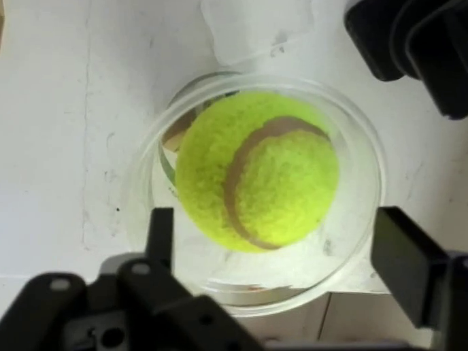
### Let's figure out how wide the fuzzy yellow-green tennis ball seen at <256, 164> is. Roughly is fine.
It's about 6 cm across.

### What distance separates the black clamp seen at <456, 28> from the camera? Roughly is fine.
Around 19 cm.

